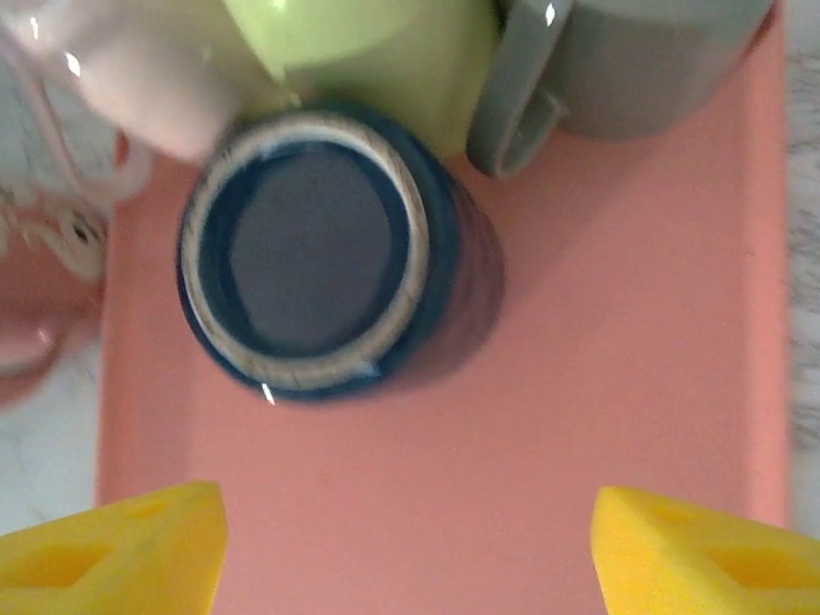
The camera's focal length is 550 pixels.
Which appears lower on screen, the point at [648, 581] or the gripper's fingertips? the point at [648, 581]
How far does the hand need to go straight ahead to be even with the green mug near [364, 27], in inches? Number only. 3.3
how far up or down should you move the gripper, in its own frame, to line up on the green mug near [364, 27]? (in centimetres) up: 7.6
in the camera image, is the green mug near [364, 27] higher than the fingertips yes
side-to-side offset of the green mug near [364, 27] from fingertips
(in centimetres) left: 1.2
